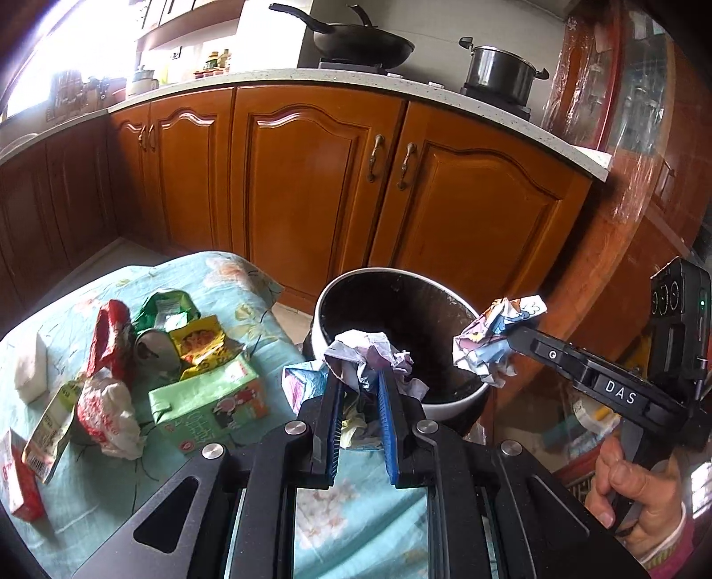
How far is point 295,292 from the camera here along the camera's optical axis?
0.870 metres

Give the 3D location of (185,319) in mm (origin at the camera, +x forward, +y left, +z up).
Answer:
(233, 165, -14)

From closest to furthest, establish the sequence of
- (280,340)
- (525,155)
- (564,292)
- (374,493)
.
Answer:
(374,493), (280,340), (525,155), (564,292)

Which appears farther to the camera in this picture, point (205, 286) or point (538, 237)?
point (538, 237)

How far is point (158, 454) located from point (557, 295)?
85.4 centimetres

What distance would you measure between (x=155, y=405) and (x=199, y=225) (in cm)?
86.8

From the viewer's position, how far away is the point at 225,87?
1.687 ft

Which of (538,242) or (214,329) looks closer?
(214,329)

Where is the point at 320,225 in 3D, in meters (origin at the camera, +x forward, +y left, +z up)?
(0.700, 0.096, 0.205)

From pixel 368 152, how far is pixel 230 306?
17.60 inches

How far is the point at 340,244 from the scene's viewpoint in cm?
71.6

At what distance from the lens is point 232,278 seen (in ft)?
1.097

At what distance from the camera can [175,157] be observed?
69.0 cm

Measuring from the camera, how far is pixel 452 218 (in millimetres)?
588

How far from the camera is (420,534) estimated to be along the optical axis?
6.03 inches

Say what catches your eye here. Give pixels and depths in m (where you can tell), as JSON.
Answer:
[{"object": "green carton", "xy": [209, 405], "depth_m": 0.162}, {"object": "yellow packet", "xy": [200, 343], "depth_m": 0.203}, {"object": "red wrapper", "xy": [109, 339]}, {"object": "black liner", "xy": [450, 396]}, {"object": "turquoise floral cloth", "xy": [356, 499], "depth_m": 0.172}, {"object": "red box", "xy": [18, 481]}]

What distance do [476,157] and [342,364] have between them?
21.92 inches

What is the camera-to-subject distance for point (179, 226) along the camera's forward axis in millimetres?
866
